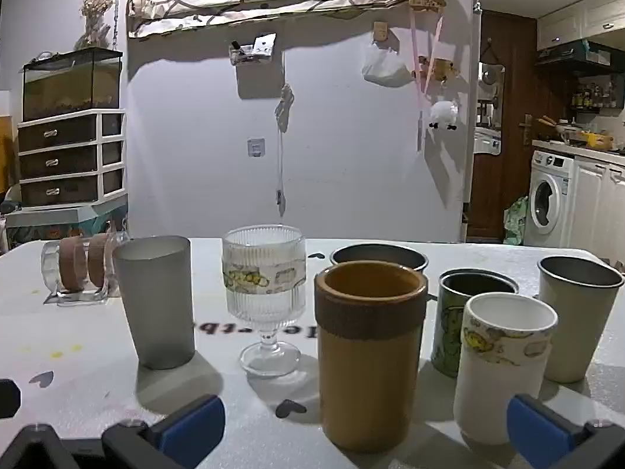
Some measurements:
Figure out the length of the tan cup located at (368, 304). [mm] Tell me briefly.
Answer:
It comes to about 136 mm.
Please check if the tan cup located at (368, 304)'s width goes beyond 200 mm. Answer yes or no.
Answer:
No.
For the log: distance between the tan cup located at (368, 304) and the beige cup located at (580, 288)? [mm] Tell me briefly.
Answer:
Looks like 196 mm.
Give me the longest visible dimension of the white cup located at (508, 331). [mm] Tell me briefly.
Answer:
I'd say 113 mm.
